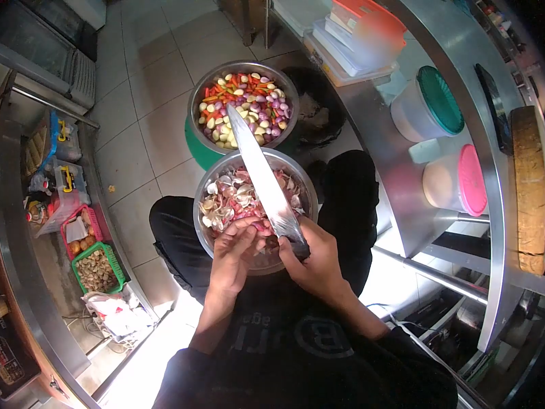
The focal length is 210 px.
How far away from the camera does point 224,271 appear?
1.116 ft

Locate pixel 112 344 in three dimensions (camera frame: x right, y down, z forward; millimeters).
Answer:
(-1089, 982, 869)

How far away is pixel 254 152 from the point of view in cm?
25.6

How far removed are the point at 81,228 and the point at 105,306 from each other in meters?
0.43

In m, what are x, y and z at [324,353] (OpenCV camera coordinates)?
(0.077, 0.210, 0.233)

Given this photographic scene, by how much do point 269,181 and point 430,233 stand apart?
87.0cm

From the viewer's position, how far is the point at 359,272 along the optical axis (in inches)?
18.82

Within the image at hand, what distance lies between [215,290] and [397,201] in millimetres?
743

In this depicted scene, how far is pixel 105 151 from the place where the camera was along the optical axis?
1013mm

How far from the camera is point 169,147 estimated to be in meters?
1.04

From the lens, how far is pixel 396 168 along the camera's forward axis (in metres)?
0.74

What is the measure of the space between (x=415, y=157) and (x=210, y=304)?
91.3cm

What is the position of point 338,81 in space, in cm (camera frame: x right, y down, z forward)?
(24.9, -44.7, 64.2)

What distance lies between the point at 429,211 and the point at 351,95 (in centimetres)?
59.4

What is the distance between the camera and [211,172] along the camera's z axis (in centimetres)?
49.0

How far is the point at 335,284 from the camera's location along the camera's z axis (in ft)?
1.00

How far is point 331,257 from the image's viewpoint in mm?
296
